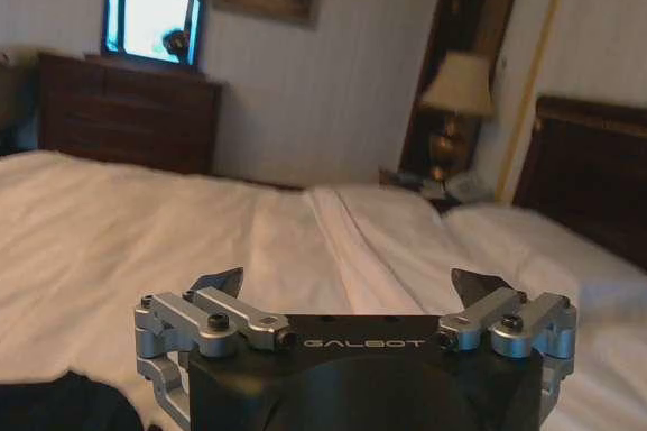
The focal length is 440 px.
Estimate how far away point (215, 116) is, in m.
3.051
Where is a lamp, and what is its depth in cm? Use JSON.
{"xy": [458, 88], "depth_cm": 234.6}
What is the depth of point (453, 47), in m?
3.486
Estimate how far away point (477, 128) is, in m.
2.655
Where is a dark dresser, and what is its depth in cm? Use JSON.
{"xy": [126, 111], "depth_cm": 294.4}
